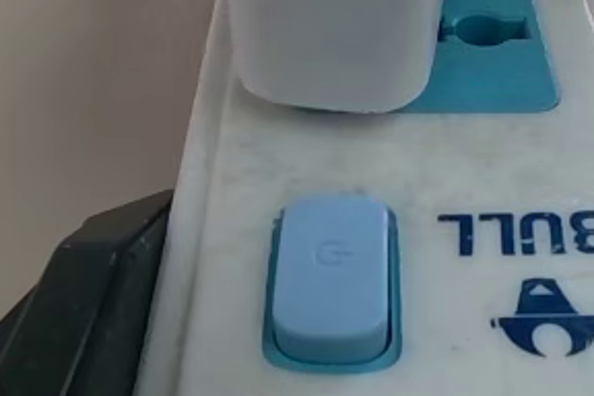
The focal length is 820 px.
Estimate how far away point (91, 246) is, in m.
0.083
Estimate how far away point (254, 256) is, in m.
0.085
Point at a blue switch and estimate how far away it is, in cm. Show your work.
Pixel: (328, 283)
Opposite edges: (269, 282), (394, 282)
Span in pixels = 394 − 269 = 125 px
Actual span ≈ 1.2 cm
Distance = focal length × actual span ÷ span in pixels = 820 × 1.2 ÷ 125 = 7.9 cm
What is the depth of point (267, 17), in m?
0.089
